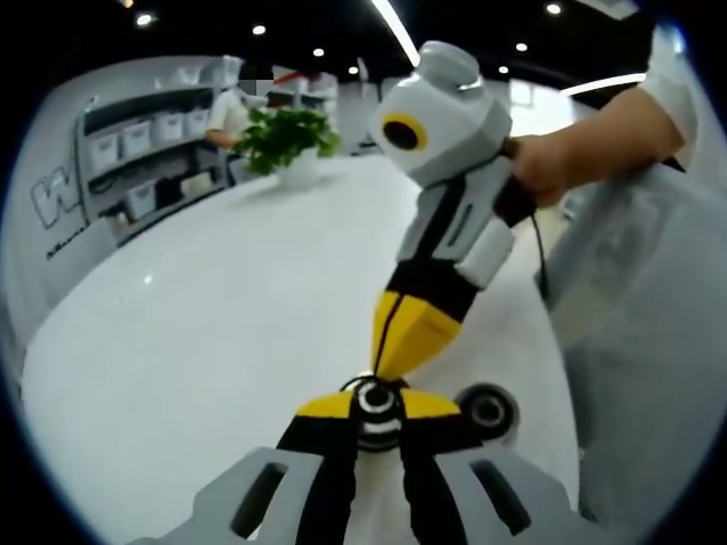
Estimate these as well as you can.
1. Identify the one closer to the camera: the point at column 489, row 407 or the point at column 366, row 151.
point at column 489, row 407
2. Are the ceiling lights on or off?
They're on
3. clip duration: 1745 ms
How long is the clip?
1745 ms
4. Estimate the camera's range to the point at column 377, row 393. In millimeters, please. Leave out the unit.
121
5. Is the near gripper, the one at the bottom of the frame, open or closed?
It's mostly closed, with its yellow tips around a small round part.
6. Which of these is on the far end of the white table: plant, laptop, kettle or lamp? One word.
Plant
